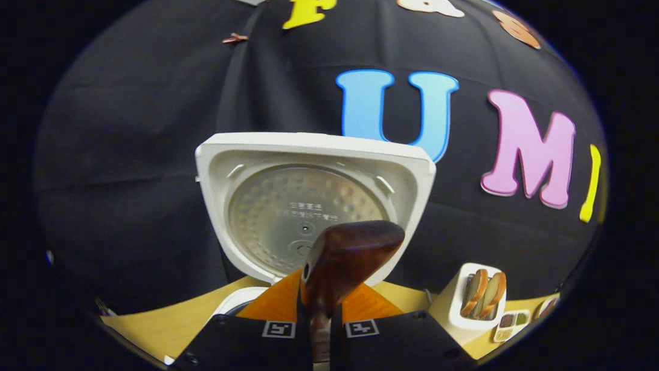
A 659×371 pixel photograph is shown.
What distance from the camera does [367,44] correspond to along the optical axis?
41.7 cm

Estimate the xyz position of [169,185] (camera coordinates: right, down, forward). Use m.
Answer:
(-0.613, 0.004, 0.556)

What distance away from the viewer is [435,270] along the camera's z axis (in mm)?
456

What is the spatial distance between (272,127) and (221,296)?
576mm

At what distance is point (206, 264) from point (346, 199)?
2.807 feet

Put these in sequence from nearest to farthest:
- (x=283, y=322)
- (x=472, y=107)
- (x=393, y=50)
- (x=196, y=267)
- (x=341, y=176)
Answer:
(x=283, y=322) → (x=341, y=176) → (x=472, y=107) → (x=393, y=50) → (x=196, y=267)

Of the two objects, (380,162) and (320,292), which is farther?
(380,162)

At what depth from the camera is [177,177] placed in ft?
1.925

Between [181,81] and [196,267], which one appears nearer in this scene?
[181,81]

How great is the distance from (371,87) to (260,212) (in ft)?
1.473

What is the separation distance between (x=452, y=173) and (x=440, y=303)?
34.0cm

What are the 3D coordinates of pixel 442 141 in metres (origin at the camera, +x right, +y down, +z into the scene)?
(0.273, -0.117, 0.396)

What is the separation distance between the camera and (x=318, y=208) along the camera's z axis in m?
0.200

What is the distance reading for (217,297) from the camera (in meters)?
0.326

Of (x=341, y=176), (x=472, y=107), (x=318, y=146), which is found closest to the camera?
(x=318, y=146)

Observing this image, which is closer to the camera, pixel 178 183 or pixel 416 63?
pixel 416 63

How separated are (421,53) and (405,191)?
472mm

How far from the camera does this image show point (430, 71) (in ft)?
1.180

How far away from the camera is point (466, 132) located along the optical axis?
1.200ft

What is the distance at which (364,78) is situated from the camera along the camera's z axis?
17.56 inches

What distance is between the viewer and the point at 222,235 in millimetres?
210

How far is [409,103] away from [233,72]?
63.6cm

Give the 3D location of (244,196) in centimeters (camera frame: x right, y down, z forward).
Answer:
(-9.1, 1.3, 19.5)
